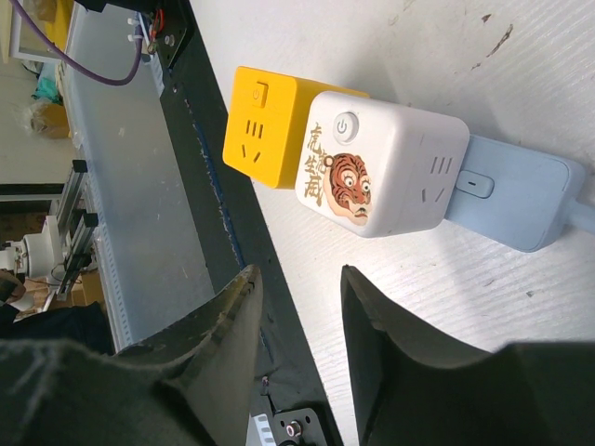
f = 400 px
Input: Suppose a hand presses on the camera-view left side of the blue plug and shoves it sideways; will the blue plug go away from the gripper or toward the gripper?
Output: Away from the gripper
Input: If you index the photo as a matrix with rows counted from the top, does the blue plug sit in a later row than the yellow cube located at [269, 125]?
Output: Yes
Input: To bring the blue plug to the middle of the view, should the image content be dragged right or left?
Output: Left
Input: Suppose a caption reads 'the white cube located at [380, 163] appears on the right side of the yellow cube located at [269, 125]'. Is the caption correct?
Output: Yes
